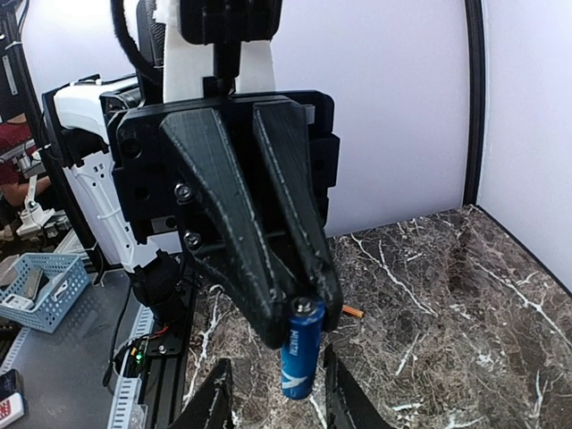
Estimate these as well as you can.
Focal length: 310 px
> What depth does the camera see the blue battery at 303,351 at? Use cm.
7.1 cm
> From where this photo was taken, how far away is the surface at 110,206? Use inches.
16.4 in
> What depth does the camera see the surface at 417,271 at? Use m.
0.545 m
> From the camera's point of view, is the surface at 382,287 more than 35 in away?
nope
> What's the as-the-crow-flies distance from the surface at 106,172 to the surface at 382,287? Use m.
0.506 m
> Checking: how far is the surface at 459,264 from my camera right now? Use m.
0.530 m
